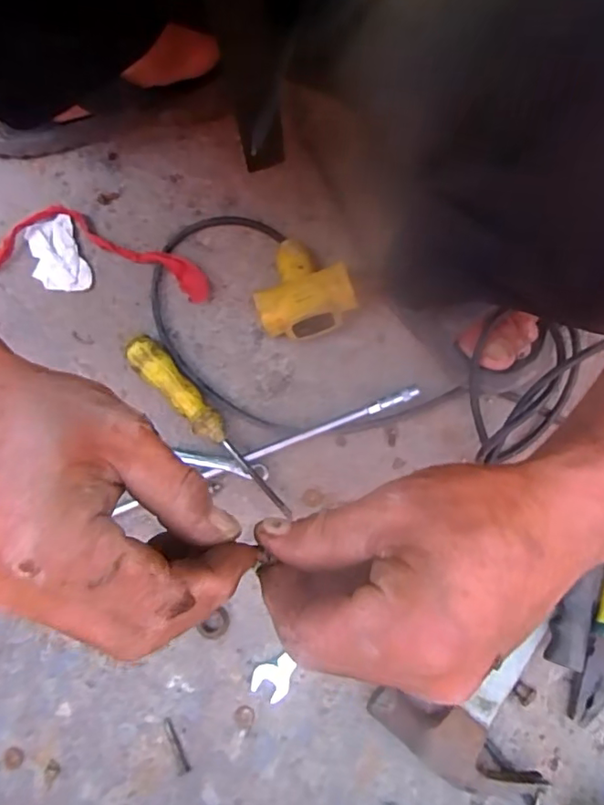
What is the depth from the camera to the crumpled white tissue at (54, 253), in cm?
52.1
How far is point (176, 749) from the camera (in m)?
0.421
